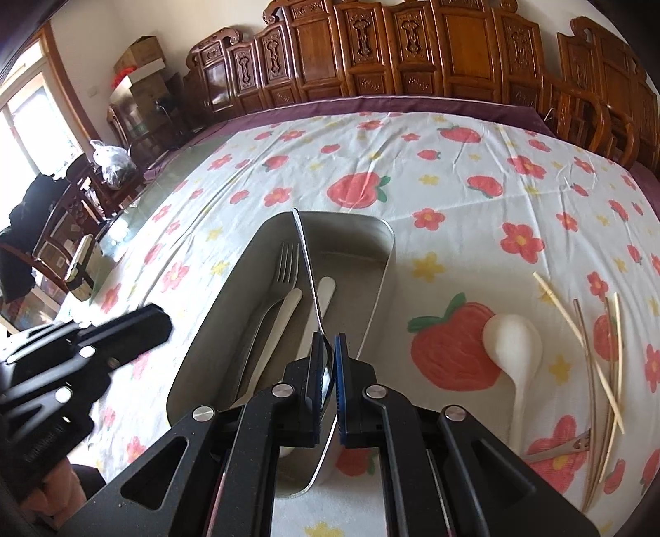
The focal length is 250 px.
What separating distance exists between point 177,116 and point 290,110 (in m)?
0.907

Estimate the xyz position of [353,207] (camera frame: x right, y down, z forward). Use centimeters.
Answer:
(2.9, -8.4, 29.3)

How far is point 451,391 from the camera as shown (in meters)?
0.156

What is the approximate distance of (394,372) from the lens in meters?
0.176

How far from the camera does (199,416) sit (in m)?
0.064

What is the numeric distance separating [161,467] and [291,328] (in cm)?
17.3

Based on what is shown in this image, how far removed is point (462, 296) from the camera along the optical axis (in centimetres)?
19.6

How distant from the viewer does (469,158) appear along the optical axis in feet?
1.004

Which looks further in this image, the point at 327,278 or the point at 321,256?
the point at 321,256

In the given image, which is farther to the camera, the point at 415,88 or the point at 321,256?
the point at 415,88

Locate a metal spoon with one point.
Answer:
(307, 264)

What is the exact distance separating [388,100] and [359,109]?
0.464ft

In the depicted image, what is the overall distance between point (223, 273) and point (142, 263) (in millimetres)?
213

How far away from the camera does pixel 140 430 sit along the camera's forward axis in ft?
0.596

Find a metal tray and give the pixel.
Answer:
(371, 289)

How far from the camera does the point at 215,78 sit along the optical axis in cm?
111.3

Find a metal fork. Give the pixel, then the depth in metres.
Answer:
(285, 264), 0.247 metres

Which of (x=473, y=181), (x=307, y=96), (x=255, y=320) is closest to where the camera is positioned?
(x=255, y=320)

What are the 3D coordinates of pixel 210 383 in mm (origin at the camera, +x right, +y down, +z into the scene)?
(-98, 87, 181)

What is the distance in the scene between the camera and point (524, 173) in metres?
0.266

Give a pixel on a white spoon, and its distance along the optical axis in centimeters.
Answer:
[514,343], 14.0 centimeters
